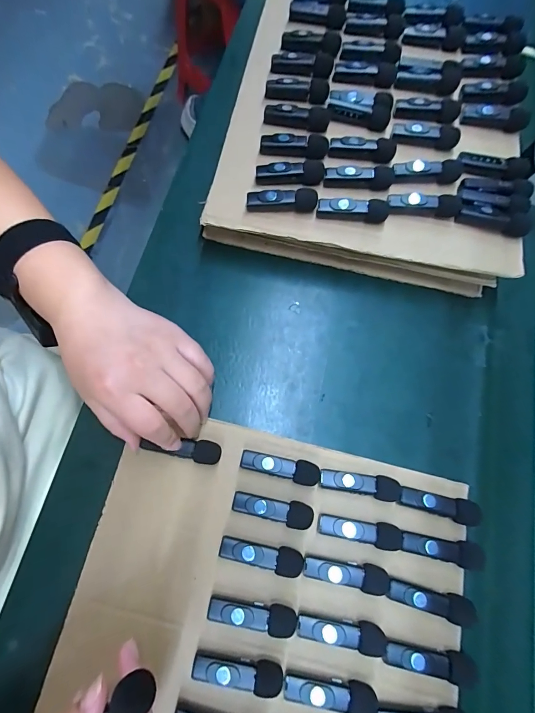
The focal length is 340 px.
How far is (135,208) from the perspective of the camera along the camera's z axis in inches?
45.86

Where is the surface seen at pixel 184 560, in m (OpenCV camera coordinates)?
(-0.065, 0.162, 0.271)

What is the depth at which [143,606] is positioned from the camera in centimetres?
26.1

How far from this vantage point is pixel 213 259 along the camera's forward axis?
354mm

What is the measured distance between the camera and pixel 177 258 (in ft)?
1.153

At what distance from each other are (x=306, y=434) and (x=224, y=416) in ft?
0.246

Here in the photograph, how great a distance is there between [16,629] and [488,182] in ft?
1.769

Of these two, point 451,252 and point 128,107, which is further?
point 128,107

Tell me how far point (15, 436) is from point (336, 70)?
1.536 feet

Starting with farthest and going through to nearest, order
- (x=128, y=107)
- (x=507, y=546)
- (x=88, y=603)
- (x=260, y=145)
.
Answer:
(x=128, y=107) > (x=260, y=145) > (x=507, y=546) > (x=88, y=603)

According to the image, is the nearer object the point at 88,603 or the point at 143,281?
the point at 88,603

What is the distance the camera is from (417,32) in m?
0.381

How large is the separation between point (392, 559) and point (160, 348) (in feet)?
0.814

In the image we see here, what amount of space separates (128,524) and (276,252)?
0.931 ft

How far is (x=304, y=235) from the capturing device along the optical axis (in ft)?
1.039

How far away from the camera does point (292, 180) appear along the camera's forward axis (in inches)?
12.82

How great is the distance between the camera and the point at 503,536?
294 mm

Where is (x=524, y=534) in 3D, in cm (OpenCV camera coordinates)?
(22.3, 15.5, 29.8)

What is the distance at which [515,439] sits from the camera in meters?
0.318

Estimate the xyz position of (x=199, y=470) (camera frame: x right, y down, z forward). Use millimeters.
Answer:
(-58, 97, 292)

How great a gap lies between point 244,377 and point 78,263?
0.166 m

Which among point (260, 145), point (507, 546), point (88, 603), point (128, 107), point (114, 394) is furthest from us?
point (128, 107)
